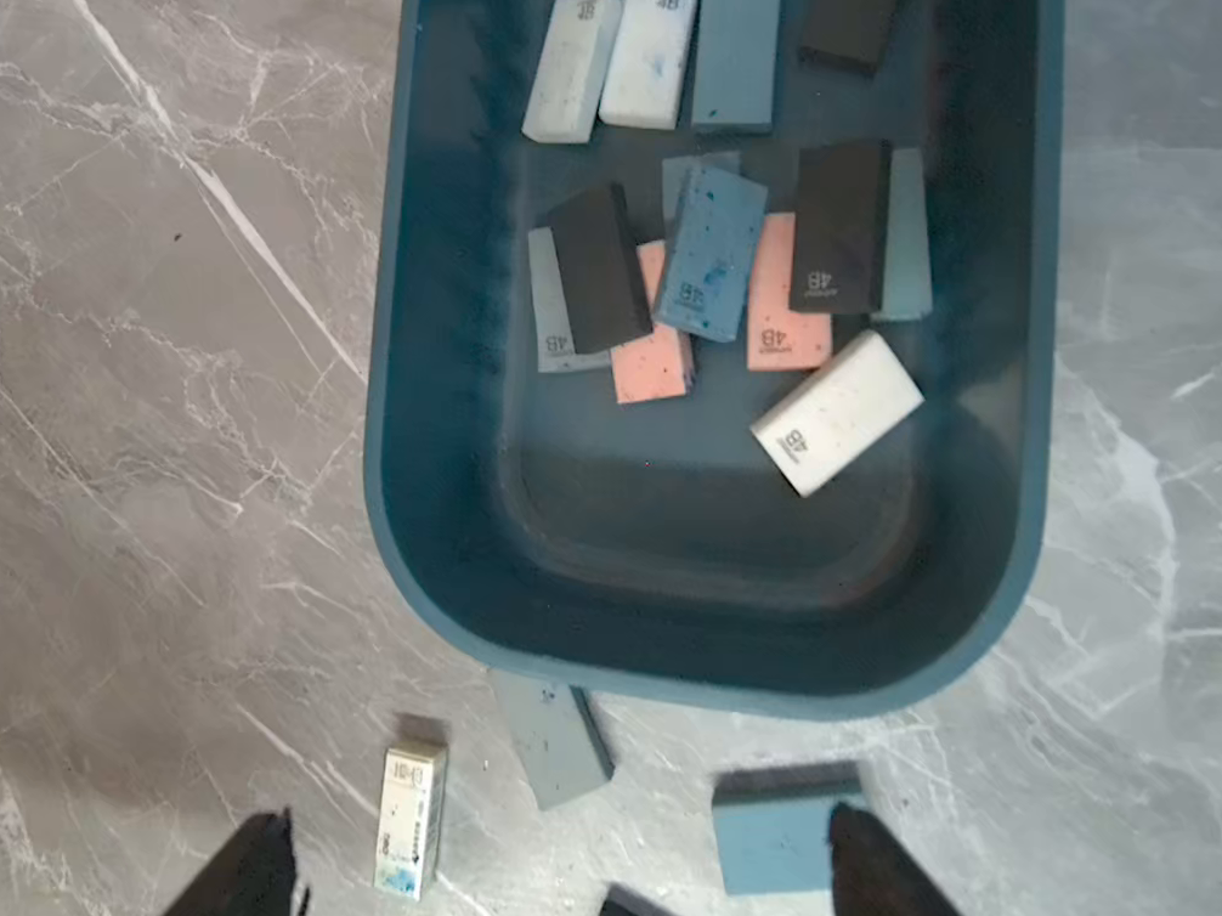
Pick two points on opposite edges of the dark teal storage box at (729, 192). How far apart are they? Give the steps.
True size ≈ 16.3 cm
Edges: (386, 178), (1059, 207)
Apparent size = sqrt((1059 - 386)^2 + (207 - 178)^2) = 674 px
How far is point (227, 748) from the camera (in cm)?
29.8
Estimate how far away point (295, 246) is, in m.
0.306
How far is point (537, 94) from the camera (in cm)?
27.2
